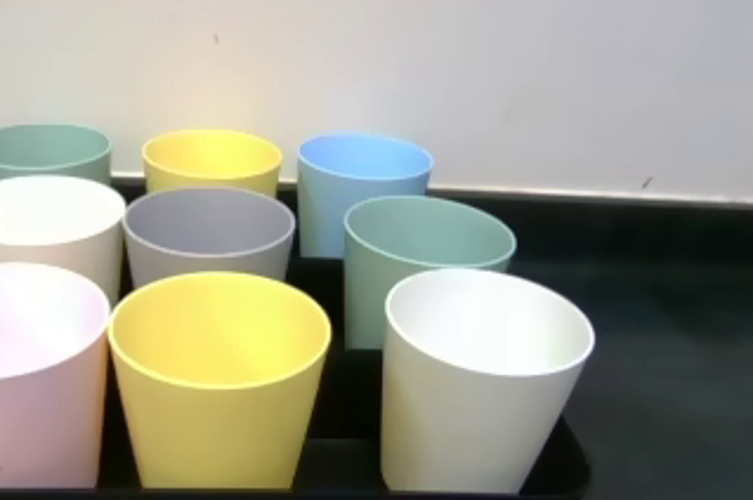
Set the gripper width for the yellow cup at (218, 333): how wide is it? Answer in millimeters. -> I'd put it at 63 millimeters.
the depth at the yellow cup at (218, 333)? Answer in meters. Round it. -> About 0.29 meters.
